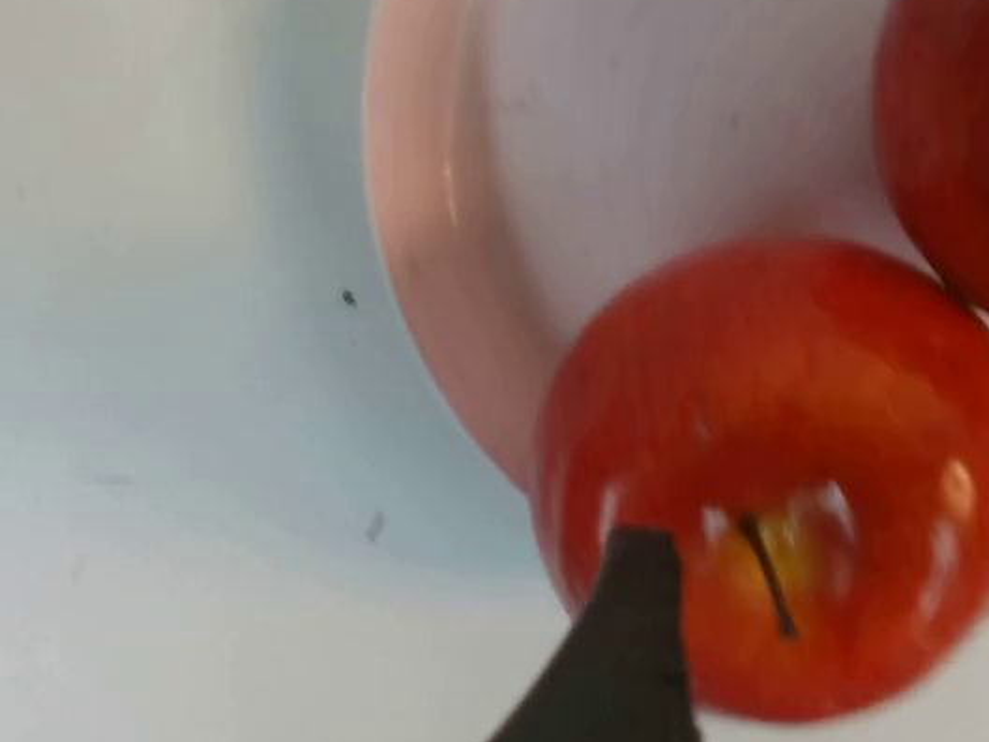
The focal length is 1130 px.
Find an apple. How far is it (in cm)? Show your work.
Location: (793, 407)
Edge pixels: (585, 328), (985, 609)
Span in the image = sqrt((985 - 585)^2 + (609 - 328)^2) = 489 px
True span: about 7.3 cm
Distance = focal length * true span / span in the image = 1130 * 7.3 / 489 = 16.9 cm
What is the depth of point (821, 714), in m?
0.170
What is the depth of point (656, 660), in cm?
8.4
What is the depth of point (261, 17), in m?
0.221
